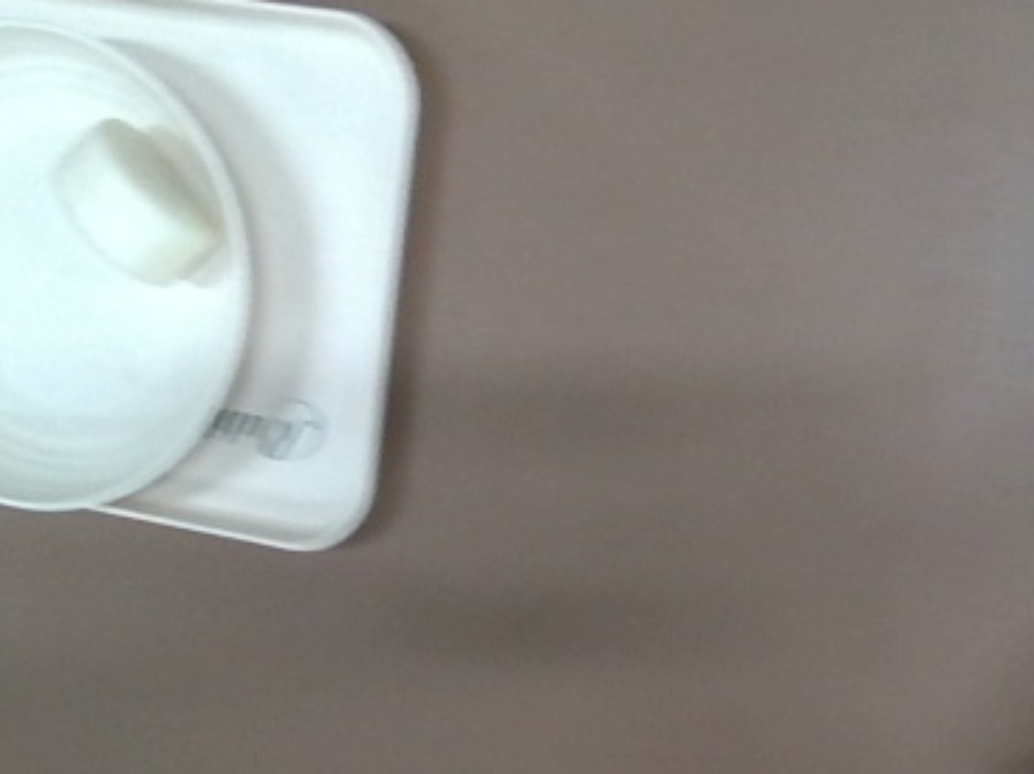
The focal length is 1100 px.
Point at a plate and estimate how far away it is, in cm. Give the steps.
Pixel: (32, 258)
Endpoints: (35, 26), (35, 507)
Size in pixels = 507 - 26 = 481 px
Actual size ~ 20.0 cm
Distance = focal length * actual size / size in pixels = 1100 * 20.0 / 481 = 45.7 cm
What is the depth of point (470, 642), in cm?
47.1
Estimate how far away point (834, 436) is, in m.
0.432
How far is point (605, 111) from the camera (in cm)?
42.4
